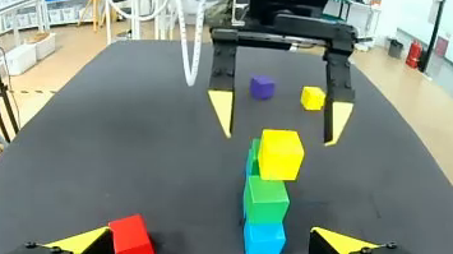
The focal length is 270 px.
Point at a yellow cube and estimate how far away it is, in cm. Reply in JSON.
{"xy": [282, 149], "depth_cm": 20.5}
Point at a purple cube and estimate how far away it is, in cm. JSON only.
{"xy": [262, 86], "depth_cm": 44.0}
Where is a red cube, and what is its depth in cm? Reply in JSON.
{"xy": [132, 243], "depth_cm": 19.1}
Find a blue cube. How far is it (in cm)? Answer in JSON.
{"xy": [266, 239], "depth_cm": 20.8}
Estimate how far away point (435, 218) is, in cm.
25.2
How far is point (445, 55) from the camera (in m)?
2.925
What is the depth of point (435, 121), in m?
2.028
